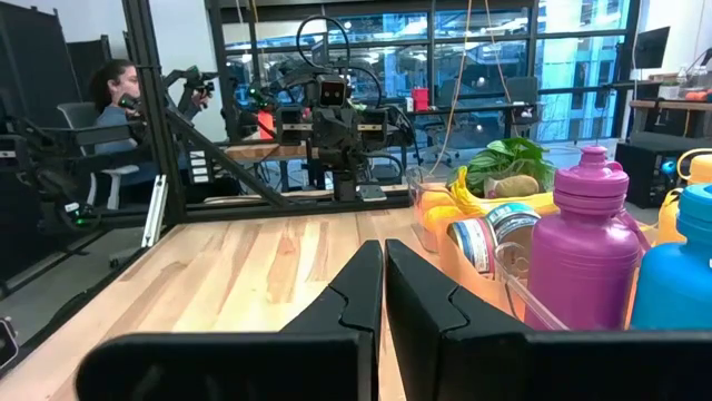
the spot at pixel <592, 238> depth (from camera) - 25.6 centimeters.
farther from lens, the spot at pixel <579, 21> or the spot at pixel <350, 272> - The spot at pixel <579, 21>.
farther one between the spot at pixel <595, 58> and the spot at pixel <181, 310> - The spot at pixel <595, 58>.
lens-to-spot at pixel <170, 48> distance - 333.4 centimeters.
range to the spot at pixel <152, 322> - 42.5 centimeters.
the spot at pixel <592, 238> to the spot at pixel <595, 58> dist - 553.5 centimeters.
